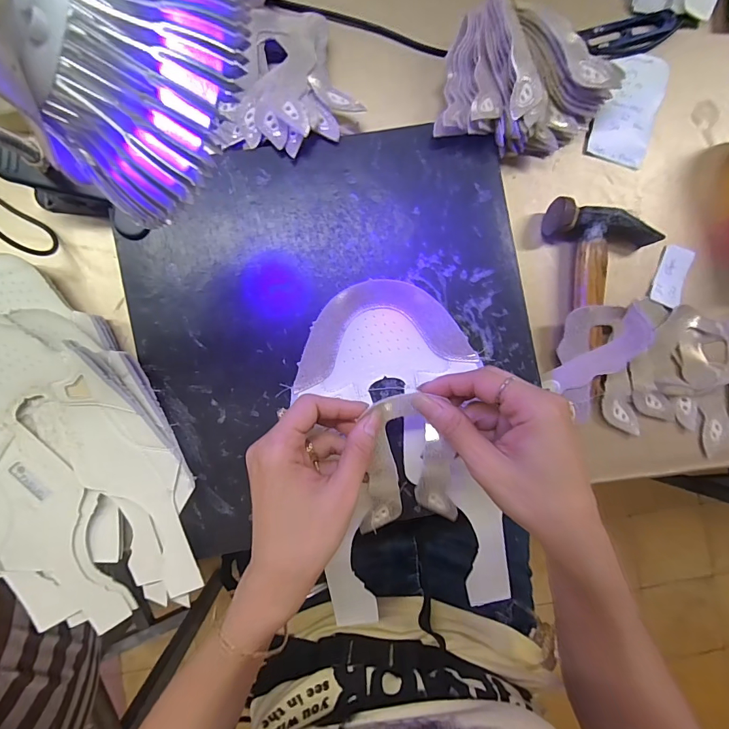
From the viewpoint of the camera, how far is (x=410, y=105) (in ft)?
1.10

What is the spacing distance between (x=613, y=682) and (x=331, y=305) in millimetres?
322

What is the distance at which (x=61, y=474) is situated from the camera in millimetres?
297

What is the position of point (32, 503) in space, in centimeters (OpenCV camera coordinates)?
(-26.0, 10.8, 29.5)

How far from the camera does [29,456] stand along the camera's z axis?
29.4 cm

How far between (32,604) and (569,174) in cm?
56.6

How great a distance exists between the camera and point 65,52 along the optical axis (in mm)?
102

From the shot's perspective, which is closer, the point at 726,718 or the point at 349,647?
the point at 349,647

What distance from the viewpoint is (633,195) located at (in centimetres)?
34.9

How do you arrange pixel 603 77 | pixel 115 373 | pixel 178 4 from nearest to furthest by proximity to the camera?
pixel 178 4 → pixel 115 373 → pixel 603 77

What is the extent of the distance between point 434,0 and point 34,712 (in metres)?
0.76

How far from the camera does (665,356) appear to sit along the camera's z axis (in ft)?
1.14

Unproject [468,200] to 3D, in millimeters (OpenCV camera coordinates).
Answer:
(82, -131, 318)

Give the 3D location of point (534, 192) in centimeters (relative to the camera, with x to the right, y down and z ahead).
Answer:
(14.4, -14.7, 34.3)

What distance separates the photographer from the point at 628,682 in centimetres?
26.0

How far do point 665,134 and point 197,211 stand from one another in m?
0.40

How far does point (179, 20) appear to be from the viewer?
108mm

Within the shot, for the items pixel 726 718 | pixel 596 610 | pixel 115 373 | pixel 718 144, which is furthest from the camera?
pixel 726 718

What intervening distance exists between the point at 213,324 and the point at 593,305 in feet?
0.99

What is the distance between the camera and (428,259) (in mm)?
314

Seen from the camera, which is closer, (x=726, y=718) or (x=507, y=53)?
(x=507, y=53)

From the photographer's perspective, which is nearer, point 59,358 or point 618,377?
point 59,358

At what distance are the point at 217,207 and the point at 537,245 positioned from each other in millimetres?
266
